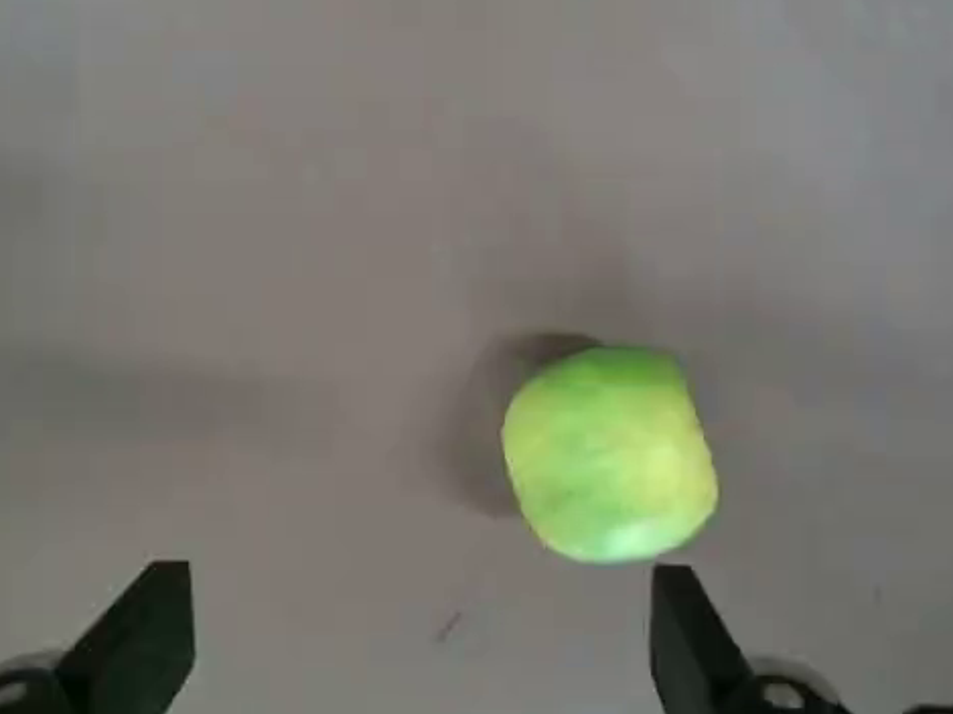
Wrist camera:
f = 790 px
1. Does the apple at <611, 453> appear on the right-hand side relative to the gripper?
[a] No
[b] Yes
b
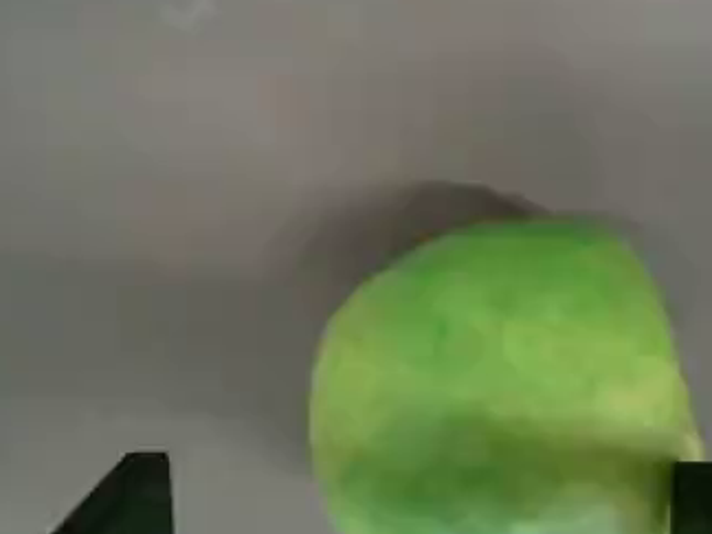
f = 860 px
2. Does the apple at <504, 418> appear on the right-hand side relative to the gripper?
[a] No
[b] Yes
b
